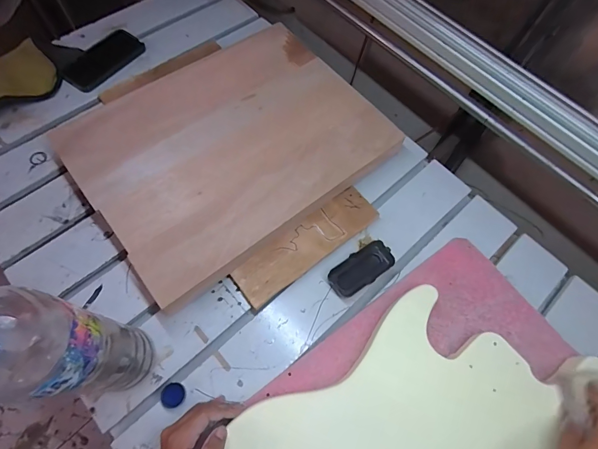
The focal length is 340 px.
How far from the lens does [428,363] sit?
18.67 inches

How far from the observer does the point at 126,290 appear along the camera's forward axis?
53.2 cm

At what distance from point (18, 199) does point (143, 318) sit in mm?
310

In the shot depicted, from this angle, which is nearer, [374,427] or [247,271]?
[374,427]

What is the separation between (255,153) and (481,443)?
0.514 m

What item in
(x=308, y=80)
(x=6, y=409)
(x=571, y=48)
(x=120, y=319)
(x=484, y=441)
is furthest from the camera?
(x=6, y=409)

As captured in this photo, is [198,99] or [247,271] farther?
[198,99]

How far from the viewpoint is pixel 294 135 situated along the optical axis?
1.942ft

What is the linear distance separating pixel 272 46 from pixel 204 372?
23.40 inches

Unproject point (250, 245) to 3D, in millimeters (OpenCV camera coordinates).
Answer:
(-72, 31, 509)

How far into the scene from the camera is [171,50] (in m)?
0.734

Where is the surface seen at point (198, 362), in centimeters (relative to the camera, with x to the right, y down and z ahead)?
(-14.5, 20.0, 49.9)

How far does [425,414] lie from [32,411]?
1311 mm

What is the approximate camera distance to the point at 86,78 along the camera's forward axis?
675mm

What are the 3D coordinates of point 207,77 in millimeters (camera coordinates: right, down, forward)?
(-166, -267, 623)

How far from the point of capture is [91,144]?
55.3 cm

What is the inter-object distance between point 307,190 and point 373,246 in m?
0.142

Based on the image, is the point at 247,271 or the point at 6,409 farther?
the point at 6,409

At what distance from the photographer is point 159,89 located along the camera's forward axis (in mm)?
600

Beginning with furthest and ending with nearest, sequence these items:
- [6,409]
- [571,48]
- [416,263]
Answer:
1. [6,409]
2. [571,48]
3. [416,263]

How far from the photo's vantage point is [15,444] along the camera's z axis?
1089 millimetres

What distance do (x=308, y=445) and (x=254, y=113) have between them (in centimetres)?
50.9

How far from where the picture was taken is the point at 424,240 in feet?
1.980
